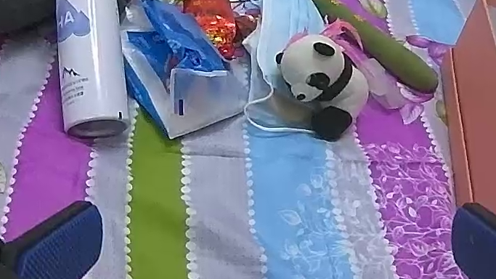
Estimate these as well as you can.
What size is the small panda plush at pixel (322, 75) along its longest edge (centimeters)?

Approx. 10.1 centimeters

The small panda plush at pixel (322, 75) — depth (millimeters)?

Approx. 494 millimeters

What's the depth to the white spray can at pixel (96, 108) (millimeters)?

Approx. 436 millimeters

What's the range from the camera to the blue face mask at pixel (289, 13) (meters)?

Approx. 0.606 meters

